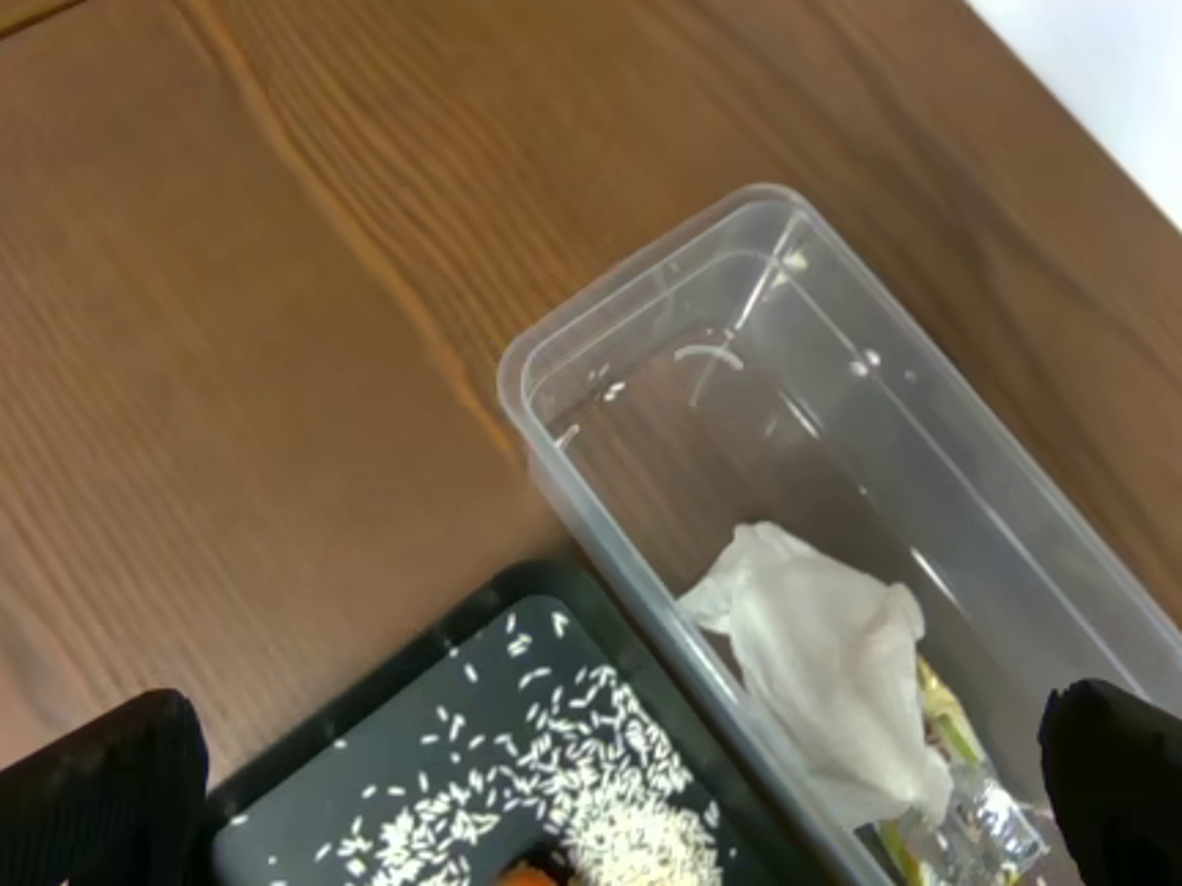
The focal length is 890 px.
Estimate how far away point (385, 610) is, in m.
0.35
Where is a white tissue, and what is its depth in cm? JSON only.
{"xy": [824, 626], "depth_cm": 34.5}
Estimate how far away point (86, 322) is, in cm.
36.9
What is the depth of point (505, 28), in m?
0.44
